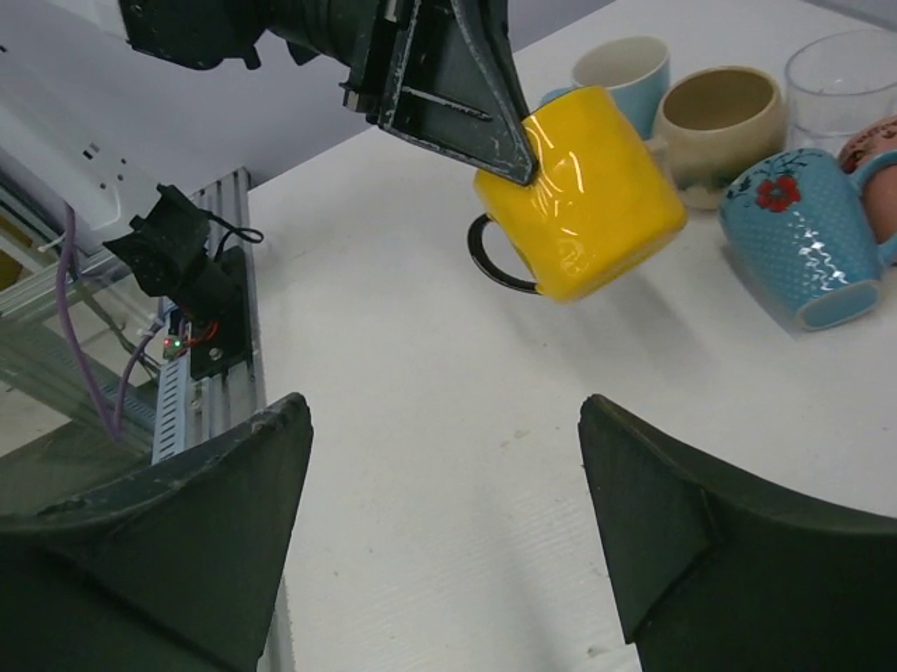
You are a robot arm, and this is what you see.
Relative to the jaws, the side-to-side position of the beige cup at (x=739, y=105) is 24 centimeters right.
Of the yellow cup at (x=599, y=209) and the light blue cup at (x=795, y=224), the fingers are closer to the yellow cup.
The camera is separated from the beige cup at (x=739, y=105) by 44 centimeters.
